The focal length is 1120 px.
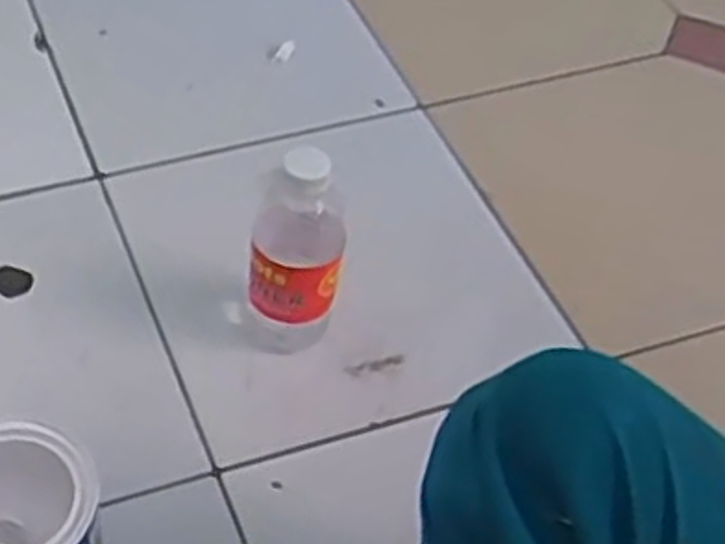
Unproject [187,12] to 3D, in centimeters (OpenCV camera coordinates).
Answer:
(-16.7, -24.6, 106.6)

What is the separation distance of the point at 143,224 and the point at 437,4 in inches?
26.03

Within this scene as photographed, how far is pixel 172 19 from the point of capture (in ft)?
3.467

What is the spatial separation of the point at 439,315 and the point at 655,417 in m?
0.336

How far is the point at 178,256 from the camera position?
2.949 feet

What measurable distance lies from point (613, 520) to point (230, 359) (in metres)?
0.374

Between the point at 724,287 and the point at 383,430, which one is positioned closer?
the point at 383,430

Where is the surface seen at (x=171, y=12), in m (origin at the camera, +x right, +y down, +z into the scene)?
(-0.183, -0.247, 1.067)

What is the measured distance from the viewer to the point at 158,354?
32.49 inches

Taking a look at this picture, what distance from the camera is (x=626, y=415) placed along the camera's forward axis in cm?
54.0

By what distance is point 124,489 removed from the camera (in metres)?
0.752

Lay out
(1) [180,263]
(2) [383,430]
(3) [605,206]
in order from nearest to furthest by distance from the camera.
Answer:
(2) [383,430] < (1) [180,263] < (3) [605,206]

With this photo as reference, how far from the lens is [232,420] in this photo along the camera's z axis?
2.638ft

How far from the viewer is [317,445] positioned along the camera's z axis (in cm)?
79.3

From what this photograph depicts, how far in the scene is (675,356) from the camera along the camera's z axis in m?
0.907

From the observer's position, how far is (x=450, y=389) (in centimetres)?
85.2

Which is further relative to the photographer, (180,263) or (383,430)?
(180,263)

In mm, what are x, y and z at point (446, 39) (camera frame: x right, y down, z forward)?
(103, -295, 1479)

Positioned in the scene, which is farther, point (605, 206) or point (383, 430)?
point (605, 206)

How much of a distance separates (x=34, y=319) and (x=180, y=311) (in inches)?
4.41

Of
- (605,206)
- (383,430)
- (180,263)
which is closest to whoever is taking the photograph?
(383,430)

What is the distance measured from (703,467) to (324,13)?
66.9 centimetres

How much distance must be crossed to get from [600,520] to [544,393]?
0.206 feet
